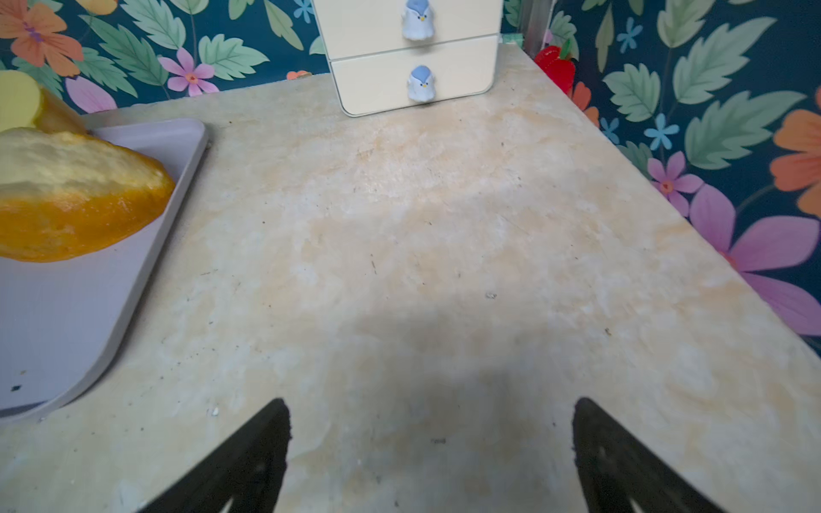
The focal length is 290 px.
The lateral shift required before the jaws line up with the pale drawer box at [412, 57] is 18mm left.
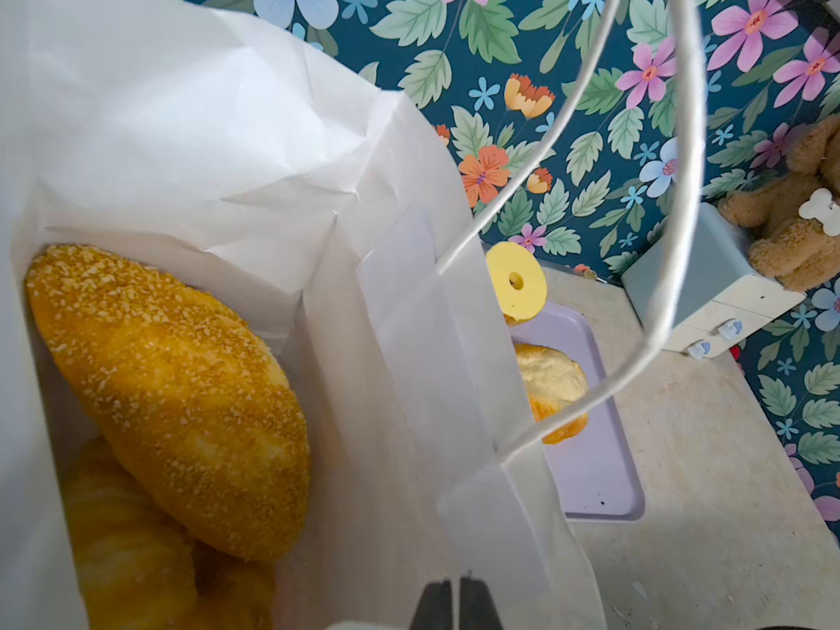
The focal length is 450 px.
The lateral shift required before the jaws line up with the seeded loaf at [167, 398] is 120mm left.
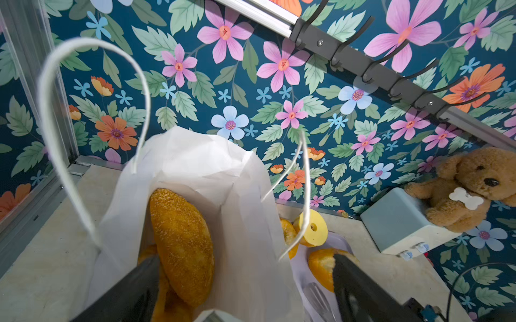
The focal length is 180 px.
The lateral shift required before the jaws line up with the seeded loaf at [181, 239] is 67mm left.
